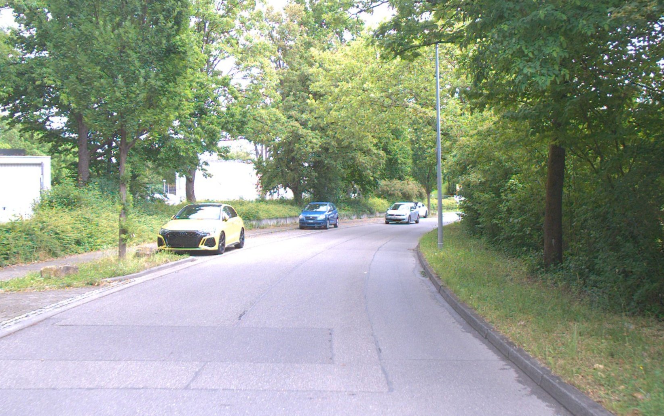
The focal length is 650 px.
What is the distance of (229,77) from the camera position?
34502 millimetres

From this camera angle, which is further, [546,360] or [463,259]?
[463,259]

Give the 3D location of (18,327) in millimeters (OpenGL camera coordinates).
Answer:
(-3802, -1380, -7884)

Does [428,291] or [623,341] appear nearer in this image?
[623,341]

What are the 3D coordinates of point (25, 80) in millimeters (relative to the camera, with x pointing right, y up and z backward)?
(-12137, 4791, -25602)

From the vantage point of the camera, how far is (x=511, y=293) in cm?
977

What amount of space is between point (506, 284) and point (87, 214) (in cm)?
1499

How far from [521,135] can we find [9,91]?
19.7 meters

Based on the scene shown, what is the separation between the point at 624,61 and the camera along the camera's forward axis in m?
10.3

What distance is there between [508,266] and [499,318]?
6.97 meters

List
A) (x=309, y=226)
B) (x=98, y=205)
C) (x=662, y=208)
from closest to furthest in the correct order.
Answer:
(x=662, y=208) → (x=98, y=205) → (x=309, y=226)

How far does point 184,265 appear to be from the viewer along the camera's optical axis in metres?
15.8

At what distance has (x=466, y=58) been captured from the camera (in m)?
9.32

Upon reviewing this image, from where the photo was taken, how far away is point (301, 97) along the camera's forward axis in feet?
140

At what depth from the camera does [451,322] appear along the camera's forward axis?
875 cm

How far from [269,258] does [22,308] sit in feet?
31.7

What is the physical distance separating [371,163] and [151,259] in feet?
97.3

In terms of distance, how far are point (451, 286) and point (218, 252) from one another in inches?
359

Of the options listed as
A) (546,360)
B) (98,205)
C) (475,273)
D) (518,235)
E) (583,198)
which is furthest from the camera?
(98,205)

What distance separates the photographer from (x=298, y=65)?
4812 centimetres

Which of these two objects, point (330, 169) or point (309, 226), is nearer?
point (309, 226)

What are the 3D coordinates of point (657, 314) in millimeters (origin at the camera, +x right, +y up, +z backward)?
(4167, -1299, -8431)

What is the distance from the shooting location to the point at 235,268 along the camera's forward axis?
602 inches
